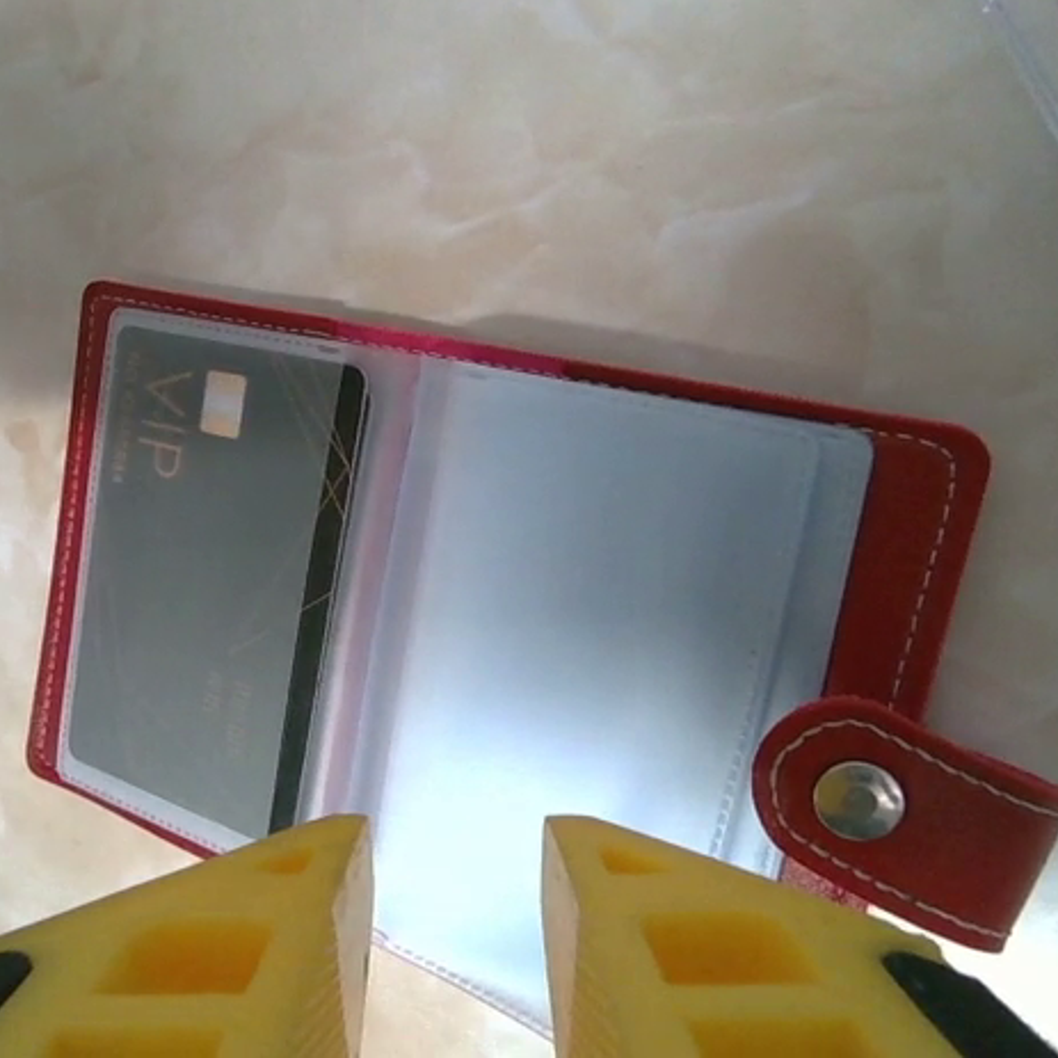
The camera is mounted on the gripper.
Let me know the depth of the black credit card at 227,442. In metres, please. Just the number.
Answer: 0.157
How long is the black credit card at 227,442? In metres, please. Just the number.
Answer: 0.086
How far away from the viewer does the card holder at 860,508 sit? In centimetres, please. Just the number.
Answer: 12.0
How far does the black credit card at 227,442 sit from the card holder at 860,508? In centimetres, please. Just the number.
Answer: 10.2
